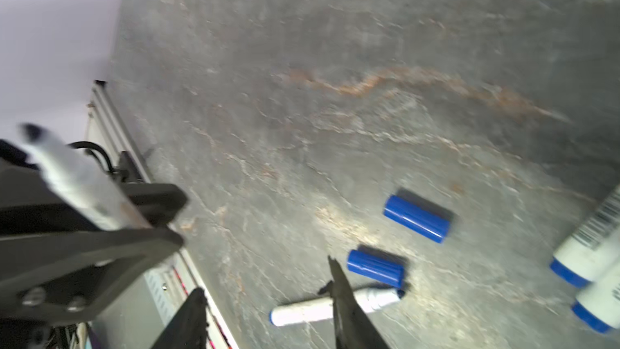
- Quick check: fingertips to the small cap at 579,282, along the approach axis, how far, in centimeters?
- 1.8cm
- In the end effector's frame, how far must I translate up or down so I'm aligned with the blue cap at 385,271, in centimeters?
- 5.9cm down
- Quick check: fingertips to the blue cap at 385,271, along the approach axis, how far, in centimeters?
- 6.1cm
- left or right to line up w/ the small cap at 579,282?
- right
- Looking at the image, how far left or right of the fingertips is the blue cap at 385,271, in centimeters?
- 7.6cm right
